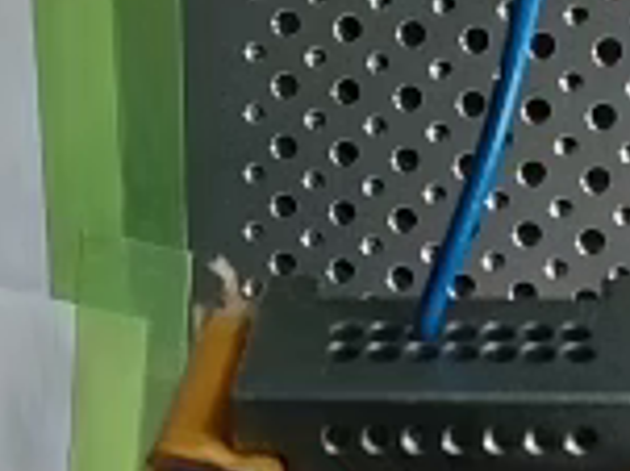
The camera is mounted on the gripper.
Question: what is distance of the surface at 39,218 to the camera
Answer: 438 mm.

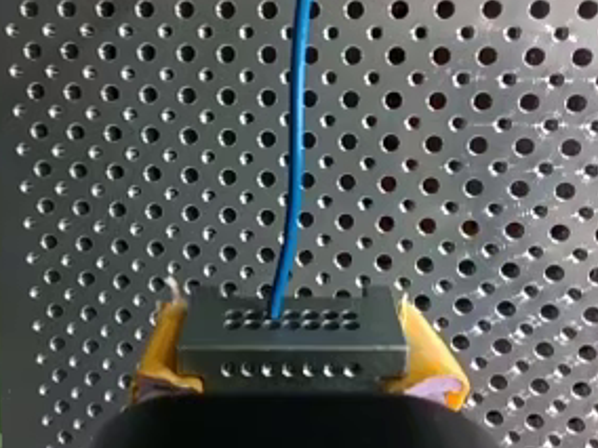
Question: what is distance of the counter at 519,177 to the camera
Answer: 300 mm.

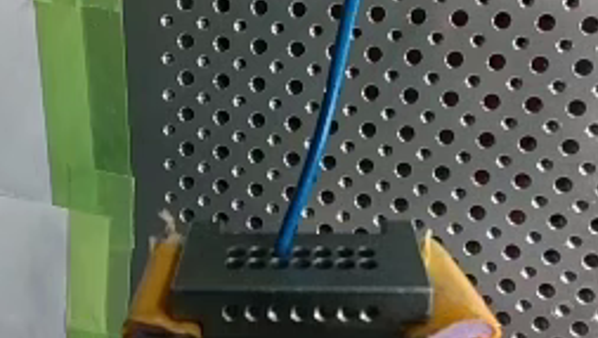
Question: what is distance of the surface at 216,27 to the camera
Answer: 370 mm.

